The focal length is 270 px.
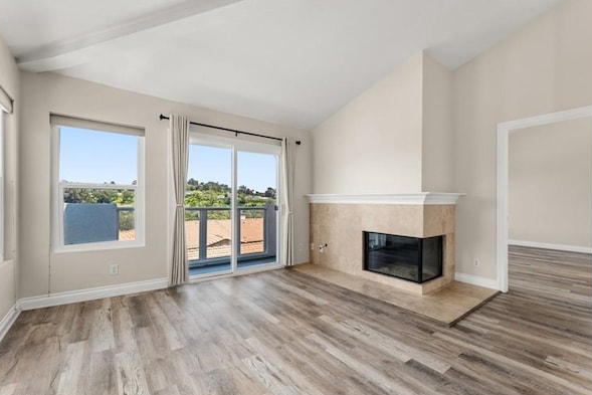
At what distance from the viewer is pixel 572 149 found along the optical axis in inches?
221

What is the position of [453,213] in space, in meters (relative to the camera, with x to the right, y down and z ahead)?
(2.27, 0.23, 3.85)

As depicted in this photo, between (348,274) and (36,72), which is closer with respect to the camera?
(36,72)

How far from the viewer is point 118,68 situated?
118 inches

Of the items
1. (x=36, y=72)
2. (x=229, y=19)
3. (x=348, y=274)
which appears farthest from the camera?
(x=348, y=274)

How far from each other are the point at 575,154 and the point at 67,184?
28.9 feet

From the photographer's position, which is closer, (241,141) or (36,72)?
(36,72)

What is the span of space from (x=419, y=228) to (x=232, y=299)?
95.6 inches

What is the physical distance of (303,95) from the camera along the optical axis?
4.02 metres

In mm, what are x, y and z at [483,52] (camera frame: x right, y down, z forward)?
(2564, -1972, 3655)

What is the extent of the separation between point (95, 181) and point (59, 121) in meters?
0.73

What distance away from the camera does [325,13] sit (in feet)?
8.72

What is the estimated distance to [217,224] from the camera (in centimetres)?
428

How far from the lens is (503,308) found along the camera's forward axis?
291 centimetres

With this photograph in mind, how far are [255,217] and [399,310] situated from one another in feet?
8.72

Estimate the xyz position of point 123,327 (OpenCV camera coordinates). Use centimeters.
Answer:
(-158, 118, 246)

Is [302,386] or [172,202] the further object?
[172,202]

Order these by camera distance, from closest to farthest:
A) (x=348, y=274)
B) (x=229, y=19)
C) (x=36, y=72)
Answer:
(x=229, y=19) < (x=36, y=72) < (x=348, y=274)

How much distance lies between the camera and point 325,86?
12.8 feet

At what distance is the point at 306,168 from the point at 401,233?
2.17 m

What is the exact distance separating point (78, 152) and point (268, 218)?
9.17 ft

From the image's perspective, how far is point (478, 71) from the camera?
12.1ft

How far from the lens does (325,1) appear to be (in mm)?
2524
